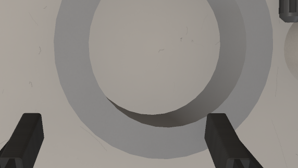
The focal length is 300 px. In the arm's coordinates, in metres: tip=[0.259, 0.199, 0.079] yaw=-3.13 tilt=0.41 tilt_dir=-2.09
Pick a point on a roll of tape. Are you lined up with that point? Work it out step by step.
Roll of tape: pixel (231, 16)
Where the gripper would land: (116, 116)
Offset right in the image: about 0.057 m
Offset up in the image: about 0.051 m
Image right, in the arm's axes = (cos(yaw), sin(yaw)) = (cos(-3.13), sin(-3.13)) = (-1.000, -0.012)
Image up, in the arm's axes = (-sin(yaw), cos(yaw)) = (0.012, -1.000)
Move = offset right * image right + offset up * image up = 0.057 * (-1.000, -0.012) + 0.051 * (0.012, -1.000) = (-0.056, -0.052) m
Target = tip + move = (0.259, 0.199) + (-0.056, -0.052) = (0.203, 0.147) m
Length of the move = sqrt((-0.056)^2 + (-0.052)^2) = 0.076 m
Lined up (within 0.02 m)? 0.076 >= 0.02, so no
